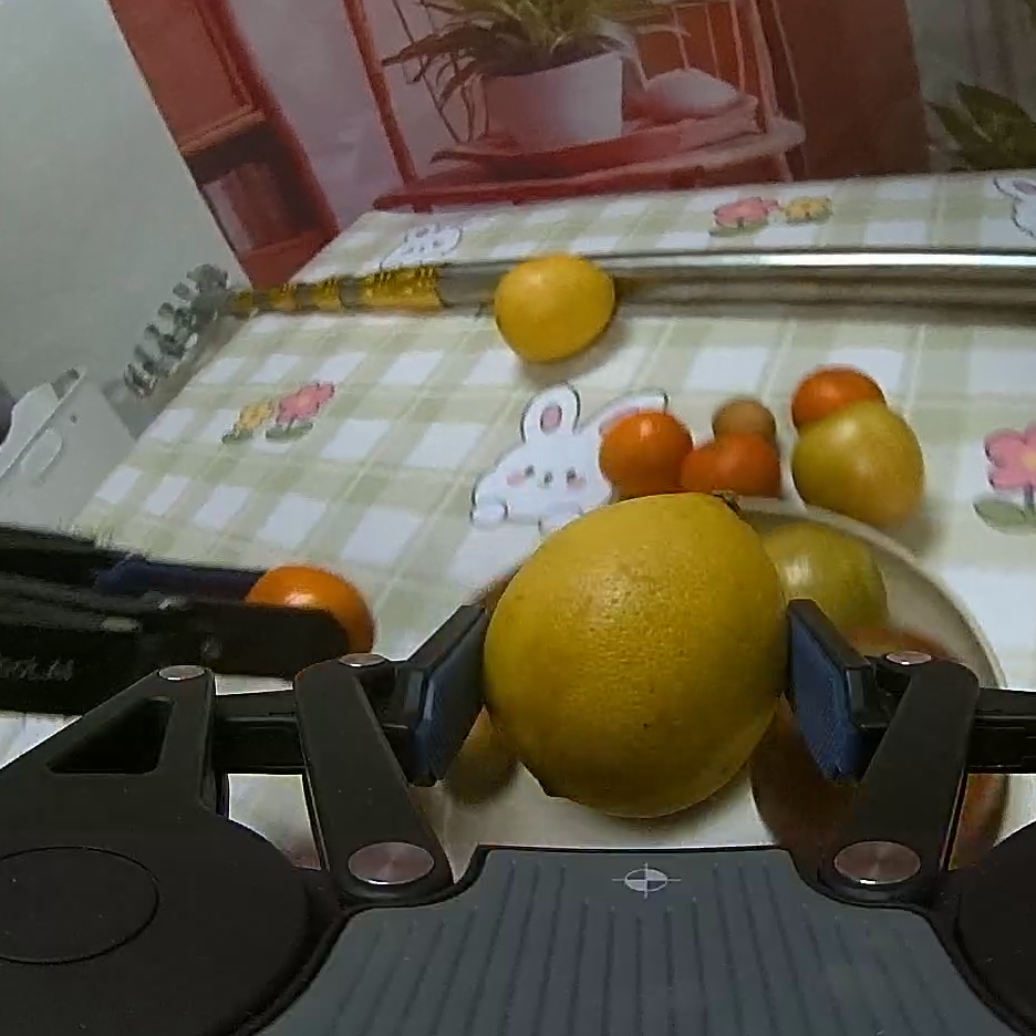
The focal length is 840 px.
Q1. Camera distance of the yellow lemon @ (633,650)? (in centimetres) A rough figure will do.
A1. 12 centimetres

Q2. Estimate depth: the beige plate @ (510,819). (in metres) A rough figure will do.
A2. 0.24 metres

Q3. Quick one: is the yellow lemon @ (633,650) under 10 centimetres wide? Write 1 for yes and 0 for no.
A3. 1

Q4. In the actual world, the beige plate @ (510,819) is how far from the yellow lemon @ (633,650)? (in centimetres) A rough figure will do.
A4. 16 centimetres

